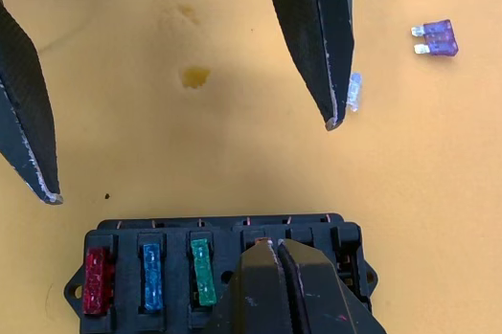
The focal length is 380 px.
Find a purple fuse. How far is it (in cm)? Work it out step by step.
Location: (438, 36)
Edges: (414, 45), (454, 37)
Size in the image = sqrt((454 - 414)^2 + (45 - 37)^2) = 41 px
Physical size ≈ 1.9 cm
Depth = focal length * physical size / size in the image = 380 * 1.9 / 41 = 17.6 cm
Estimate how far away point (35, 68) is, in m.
0.098
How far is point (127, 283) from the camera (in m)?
0.118
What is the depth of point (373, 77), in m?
0.173
